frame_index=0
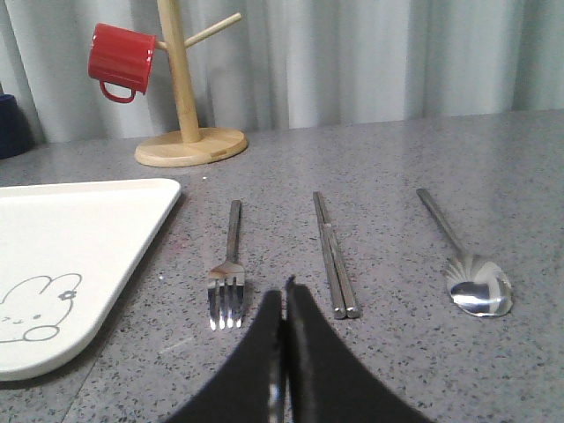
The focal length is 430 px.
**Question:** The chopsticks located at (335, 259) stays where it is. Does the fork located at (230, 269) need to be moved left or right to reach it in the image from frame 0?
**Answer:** Right

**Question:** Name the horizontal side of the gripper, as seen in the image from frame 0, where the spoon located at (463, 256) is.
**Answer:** Right

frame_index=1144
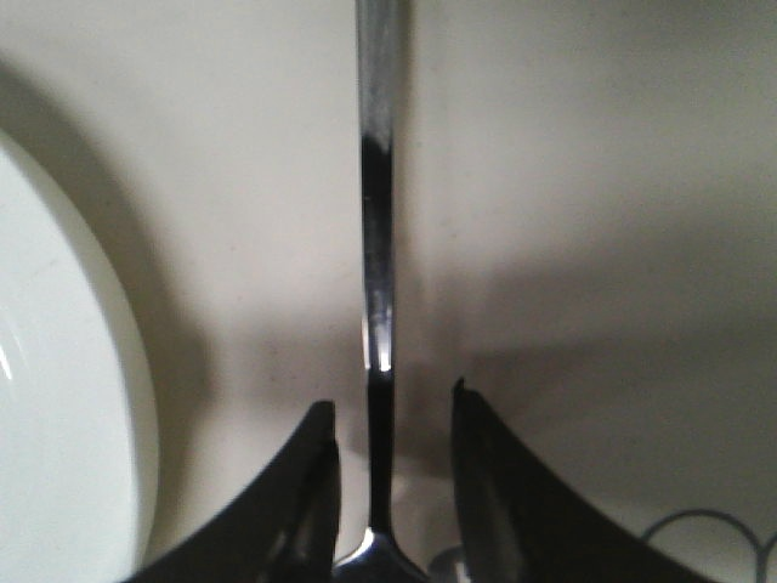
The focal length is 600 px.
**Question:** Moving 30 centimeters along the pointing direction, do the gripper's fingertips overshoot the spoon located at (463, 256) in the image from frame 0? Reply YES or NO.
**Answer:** YES

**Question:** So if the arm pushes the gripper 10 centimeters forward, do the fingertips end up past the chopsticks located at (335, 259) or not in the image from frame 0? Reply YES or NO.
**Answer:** NO

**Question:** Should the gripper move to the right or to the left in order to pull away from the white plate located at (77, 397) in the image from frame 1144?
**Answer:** Right

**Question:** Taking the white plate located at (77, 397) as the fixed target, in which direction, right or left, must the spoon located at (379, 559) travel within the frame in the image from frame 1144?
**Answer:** Left

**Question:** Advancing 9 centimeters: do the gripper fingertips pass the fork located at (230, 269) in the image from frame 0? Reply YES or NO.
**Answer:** NO

